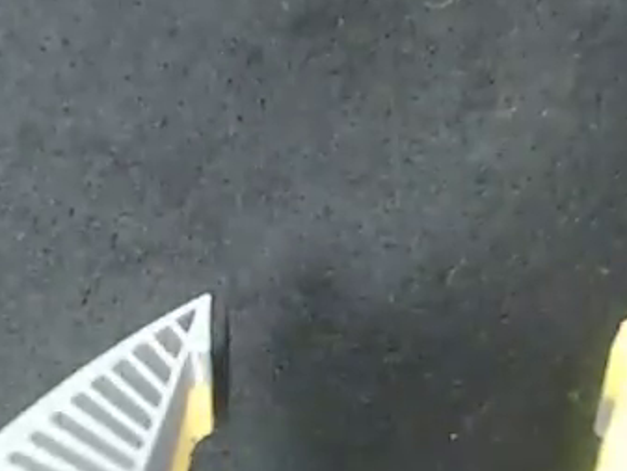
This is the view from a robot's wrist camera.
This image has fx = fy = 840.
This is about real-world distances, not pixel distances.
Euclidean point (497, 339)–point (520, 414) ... 1.4 cm
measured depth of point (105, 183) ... 13.8 cm
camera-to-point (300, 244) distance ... 14.1 cm
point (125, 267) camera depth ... 14.0 cm
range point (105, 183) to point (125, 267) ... 1.4 cm
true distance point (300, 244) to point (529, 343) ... 4.2 cm
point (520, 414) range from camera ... 14.7 cm
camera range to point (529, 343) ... 14.5 cm
